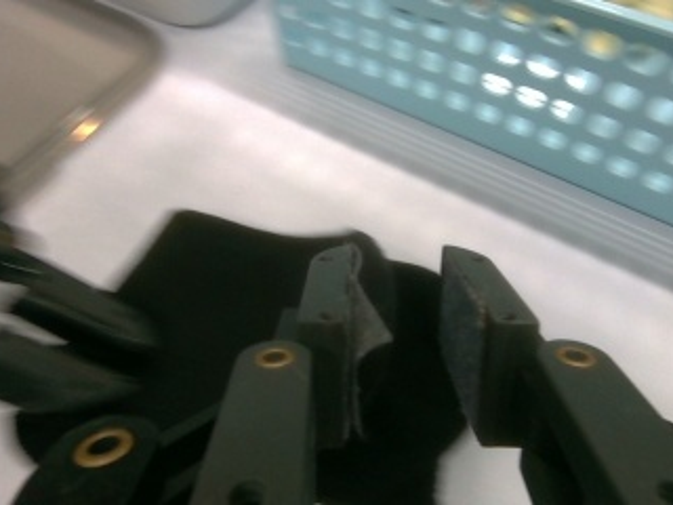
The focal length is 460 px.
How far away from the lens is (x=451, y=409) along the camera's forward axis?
0.505 ft

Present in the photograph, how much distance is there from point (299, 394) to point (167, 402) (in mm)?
115

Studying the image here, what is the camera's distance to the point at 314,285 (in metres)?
0.085

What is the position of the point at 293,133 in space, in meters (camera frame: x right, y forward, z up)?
(-0.021, 0.228, 0.059)

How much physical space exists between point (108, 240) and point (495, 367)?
7.08 inches

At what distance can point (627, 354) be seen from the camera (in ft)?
0.551

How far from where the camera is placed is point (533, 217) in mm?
199

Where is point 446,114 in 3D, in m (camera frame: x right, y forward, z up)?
(0.052, 0.214, 0.065)

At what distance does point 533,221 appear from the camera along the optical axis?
19.9 centimetres

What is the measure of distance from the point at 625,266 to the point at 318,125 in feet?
0.506

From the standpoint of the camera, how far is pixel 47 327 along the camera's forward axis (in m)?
0.144

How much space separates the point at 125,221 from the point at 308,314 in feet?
0.522

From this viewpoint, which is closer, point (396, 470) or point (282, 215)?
point (396, 470)

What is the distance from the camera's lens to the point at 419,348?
159 millimetres

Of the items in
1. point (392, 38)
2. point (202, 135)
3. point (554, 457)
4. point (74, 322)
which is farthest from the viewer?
point (202, 135)

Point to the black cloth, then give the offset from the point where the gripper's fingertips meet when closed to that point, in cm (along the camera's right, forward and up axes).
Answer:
[215,285], offset (-6.1, 7.1, -0.6)

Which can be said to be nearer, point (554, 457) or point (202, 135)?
point (554, 457)

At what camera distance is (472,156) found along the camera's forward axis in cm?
21.7
